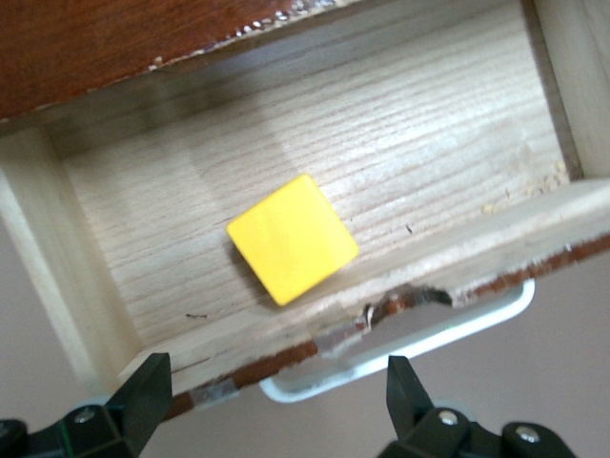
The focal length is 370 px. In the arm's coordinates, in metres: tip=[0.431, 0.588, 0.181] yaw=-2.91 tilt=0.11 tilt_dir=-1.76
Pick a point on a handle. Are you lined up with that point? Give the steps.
Handle: at (429, 329)
Where the gripper would land: (283, 356)
Error right in the image ≈ 0.085 m
Error up in the image ≈ -0.001 m
Image right, in the arm's axes = (cos(yaw), sin(yaw)) = (cos(-2.91), sin(-2.91)) = (-0.973, -0.230)
Image up, in the arm's axes = (-sin(yaw), cos(yaw)) = (0.230, -0.973)
Move = error right × image right + error up × image up = 0.085 × (-0.973, -0.230) + (-0.001) × (0.230, -0.973) = (-0.083, -0.019) m
Goal = tip + move = (0.431, 0.588) + (-0.083, -0.019) = (0.348, 0.569) m
Length of the move = √((-0.083)² + (-0.019)²) = 0.085 m
Lined up (within 0.02 m)? 0.085 ≥ 0.02, so no
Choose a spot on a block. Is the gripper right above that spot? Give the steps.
Block: at (293, 239)
Where the gripper would land: (283, 356)
Error right in the image ≈ 0.006 m
Error up in the image ≈ 0.054 m
Image right, in the arm's axes = (cos(yaw), sin(yaw)) = (cos(-2.91), sin(-2.91)) = (-0.973, -0.230)
Image up, in the arm's axes = (-sin(yaw), cos(yaw)) = (0.230, -0.973)
Move = error right × image right + error up × image up = 0.006 × (-0.973, -0.230) + 0.054 × (0.230, -0.973) = (0.007, -0.054) m
Goal = tip + move = (0.431, 0.588) + (0.007, -0.054) = (0.438, 0.534) m
Length of the move = √(0.007² + (-0.054)²) = 0.054 m
Lined up (within 0.02 m)? 0.054 ≥ 0.02, so no
